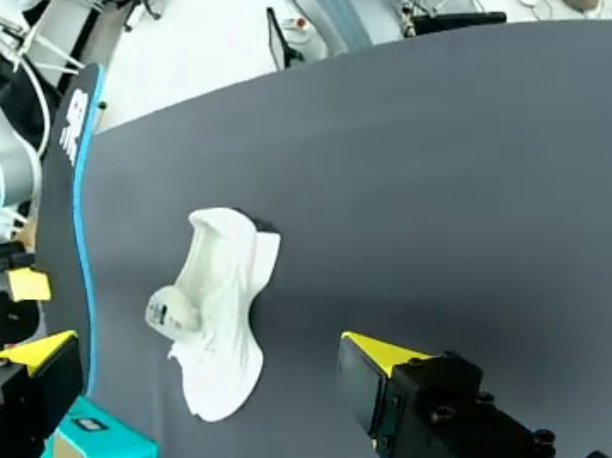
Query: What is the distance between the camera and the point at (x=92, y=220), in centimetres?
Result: It's 72.7 cm away.
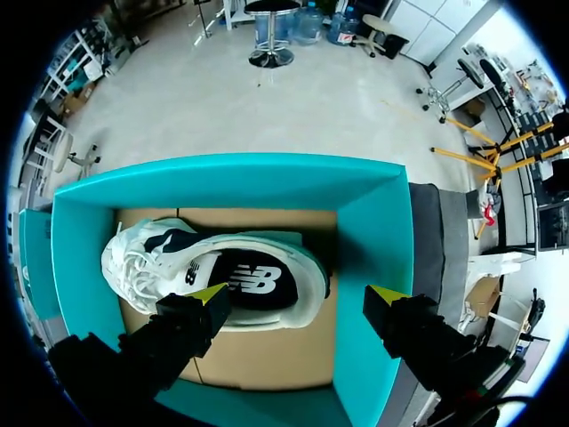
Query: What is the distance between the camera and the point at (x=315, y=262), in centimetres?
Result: It's 11.8 cm away.
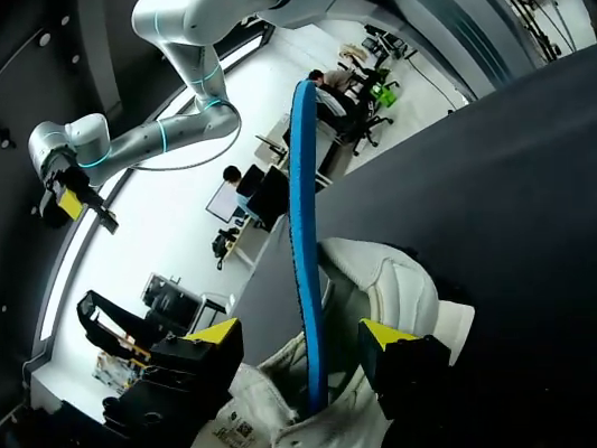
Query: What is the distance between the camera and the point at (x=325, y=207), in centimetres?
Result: It's 55.3 cm away.
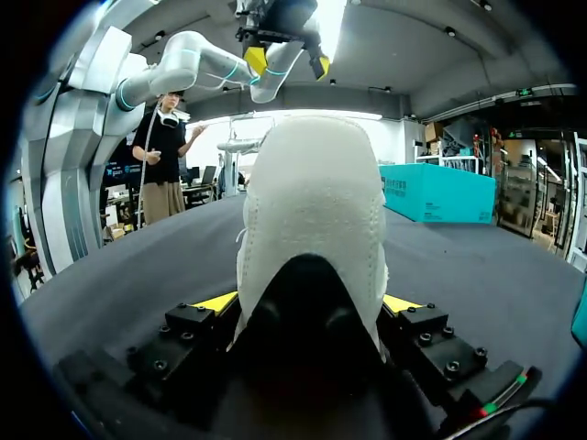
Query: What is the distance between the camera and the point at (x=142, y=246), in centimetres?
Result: It's 23.8 cm away.
